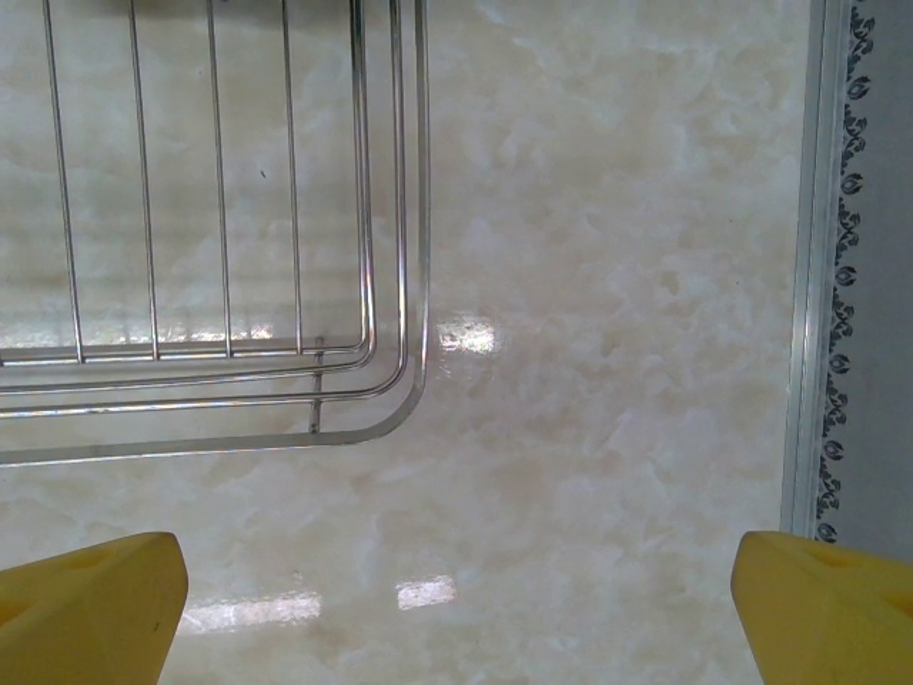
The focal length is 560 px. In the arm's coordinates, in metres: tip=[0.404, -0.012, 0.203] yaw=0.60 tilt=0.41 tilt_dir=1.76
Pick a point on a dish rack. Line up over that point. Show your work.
Dish rack: pixel (422, 214)
Going straight down, the gripper lands at: (389, 389)
Error right in the image ~ 0.017 m
Error up in the image ~ 0.087 m
Image right, in the arm's axes = (cos(yaw), sin(yaw)) = (cos(0.60), sin(0.60)) = (0.825, 0.565)
Image up, in the arm's axes = (-sin(yaw), cos(yaw)) = (-0.565, 0.825)
Move = error right * image right + error up * image up = 0.017 * (0.825, 0.565) + 0.087 * (-0.565, 0.825) = (-0.035, 0.081) m
Target = tip + move = (0.404, -0.012) + (-0.035, 0.081) = (0.369, 0.069) m
Length of the move = sqrt((-0.035)**2 + 0.081**2) = 0.088 m
Lined up to begin with (within 0.02 m)? 0.088 >= 0.02, so no
